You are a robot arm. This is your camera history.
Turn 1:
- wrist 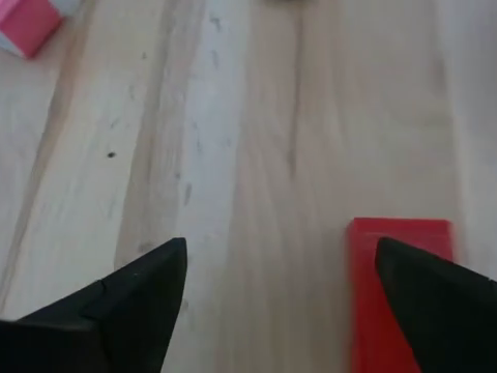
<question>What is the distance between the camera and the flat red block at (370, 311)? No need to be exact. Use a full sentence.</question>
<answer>Looking through the camera, the flat red block at (370, 311) is about 111 millimeters away.</answer>
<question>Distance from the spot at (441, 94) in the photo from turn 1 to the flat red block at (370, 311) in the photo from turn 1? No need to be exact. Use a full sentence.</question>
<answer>The vector from the flat red block at (370, 311) in the photo from turn 1 to the spot at (441, 94) in the photo from turn 1 has a length of 98 millimeters.</answer>
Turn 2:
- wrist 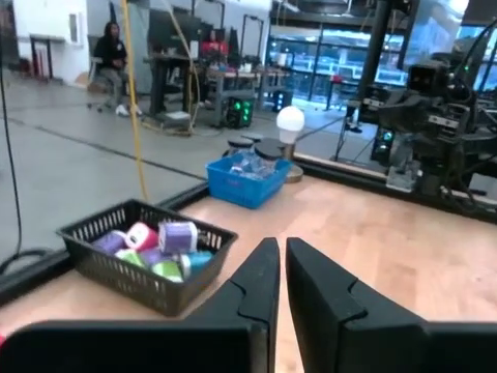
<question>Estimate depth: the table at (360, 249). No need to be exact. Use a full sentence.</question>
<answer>The z-distance from the camera to the table at (360, 249) is 485 millimeters.</answer>
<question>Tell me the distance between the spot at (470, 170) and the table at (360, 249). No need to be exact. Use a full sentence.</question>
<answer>The distance separating the spot at (470, 170) and the table at (360, 249) is roughly 458 millimeters.</answer>
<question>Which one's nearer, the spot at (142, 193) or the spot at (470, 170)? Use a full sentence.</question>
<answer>In the comparison between the spot at (142, 193) and the spot at (470, 170), the closer to the camera is the spot at (470, 170).</answer>
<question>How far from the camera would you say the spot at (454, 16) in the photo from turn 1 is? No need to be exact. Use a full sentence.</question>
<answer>The spot at (454, 16) in the photo from turn 1 lies at roughly 159 millimeters from the camera.</answer>
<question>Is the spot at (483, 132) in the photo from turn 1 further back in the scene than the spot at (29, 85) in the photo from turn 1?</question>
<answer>no</answer>
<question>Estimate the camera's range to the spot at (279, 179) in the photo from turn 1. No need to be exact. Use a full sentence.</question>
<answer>The spot at (279, 179) in the photo from turn 1 sits 137 millimeters from the camera.</answer>
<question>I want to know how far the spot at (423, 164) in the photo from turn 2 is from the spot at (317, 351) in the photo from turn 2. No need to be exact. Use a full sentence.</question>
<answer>The spot at (317, 351) in the photo from turn 2 lies at a distance from the spot at (423, 164) in the photo from turn 2 of about 707 millimeters.</answer>
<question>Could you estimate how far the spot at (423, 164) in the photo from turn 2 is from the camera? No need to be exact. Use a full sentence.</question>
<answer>Relative to the camera, the spot at (423, 164) in the photo from turn 2 sits at a depth of 685 millimeters.</answer>
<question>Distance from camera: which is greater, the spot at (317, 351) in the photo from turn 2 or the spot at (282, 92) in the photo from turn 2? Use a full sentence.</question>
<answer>Of the spot at (317, 351) in the photo from turn 2 and the spot at (282, 92) in the photo from turn 2, the one farther from the camera is the spot at (282, 92) in the photo from turn 2.</answer>
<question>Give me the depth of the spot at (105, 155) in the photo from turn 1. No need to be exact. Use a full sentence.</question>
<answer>The distance between the camera and the spot at (105, 155) in the photo from turn 1 comes out to 146 millimeters.</answer>
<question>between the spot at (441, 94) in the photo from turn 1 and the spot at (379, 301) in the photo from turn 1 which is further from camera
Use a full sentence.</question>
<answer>Given the spot at (441, 94) in the photo from turn 1 and the spot at (379, 301) in the photo from turn 1, the farther one from the lens is the spot at (441, 94) in the photo from turn 1.</answer>
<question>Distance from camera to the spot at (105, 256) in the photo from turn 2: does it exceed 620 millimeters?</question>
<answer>no</answer>
